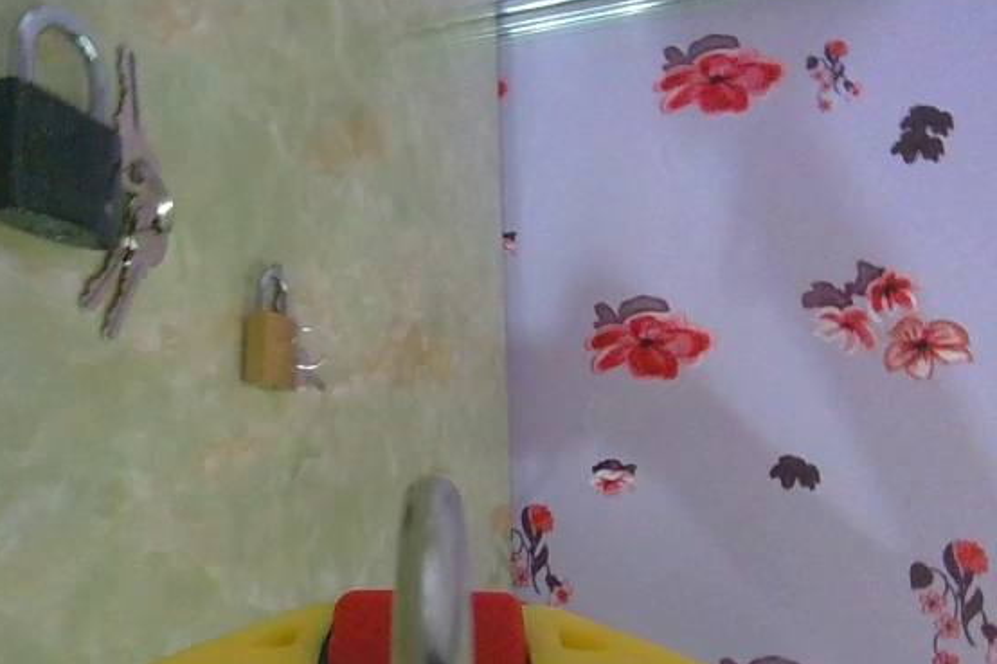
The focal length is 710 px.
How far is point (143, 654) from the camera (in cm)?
18.4
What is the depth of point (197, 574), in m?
0.207
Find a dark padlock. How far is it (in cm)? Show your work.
Pixel: (51, 177)
Opposite edges: (53, 6), (53, 240)
Size in the image = 240 - 6 = 234 px
Actual size: about 5.3 cm
Depth = focal length * actual size / size in the image = 710 * 5.3 / 234 = 16.1 cm
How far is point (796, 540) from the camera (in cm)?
65.3
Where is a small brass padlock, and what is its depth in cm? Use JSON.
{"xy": [270, 366], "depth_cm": 23.9}
